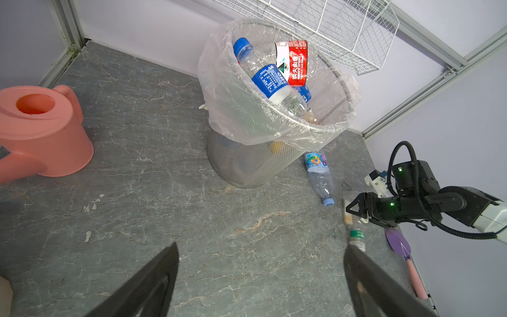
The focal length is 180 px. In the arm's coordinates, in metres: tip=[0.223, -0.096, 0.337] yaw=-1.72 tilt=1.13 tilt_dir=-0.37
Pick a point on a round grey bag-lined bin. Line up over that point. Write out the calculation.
Round grey bag-lined bin: pixel (247, 164)
Going straight down, the gripper lands at: (181, 280)
Error right in the picture: about 0.077 m
Error up in the picture: about 0.194 m
Picture right, in the arm's axes = (cos(yaw), sin(yaw)) = (cos(-1.72), sin(-1.72)) = (-0.149, -0.989)
Picture up, in the arm's axes = (-sin(yaw), cos(yaw)) = (0.989, -0.149)
Move = error right * picture right + error up * picture up = 0.077 * (-0.149, -0.989) + 0.194 * (0.989, -0.149) = (0.180, -0.105) m
New position = tip + move = (0.223, -0.096) + (0.180, -0.105) = (0.403, -0.201) m
Length of the move = sqrt(0.180^2 + (-0.105)^2) = 0.208 m
Lined up to begin with (within 0.02 m)? 0.208 >= 0.02, so no
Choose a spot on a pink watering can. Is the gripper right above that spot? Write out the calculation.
Pink watering can: pixel (45, 139)
Going straight down, the gripper lands at: (181, 280)
Error right in the picture: about -0.240 m
Error up in the picture: about 0.156 m
Picture right, in the arm's axes = (cos(yaw), sin(yaw)) = (cos(-1.72), sin(-1.72)) = (-0.149, -0.989)
Picture up, in the arm's axes = (-sin(yaw), cos(yaw)) = (0.989, -0.149)
Move = error right * picture right + error up * picture up = -0.240 * (-0.149, -0.989) + 0.156 * (0.989, -0.149) = (0.190, 0.214) m
New position = tip + move = (0.223, -0.096) + (0.190, 0.214) = (0.413, 0.118) m
Length of the move = sqrt(0.190^2 + 0.214^2) = 0.286 m
Lined up (within 0.02 m)? 0.286 >= 0.02, so no
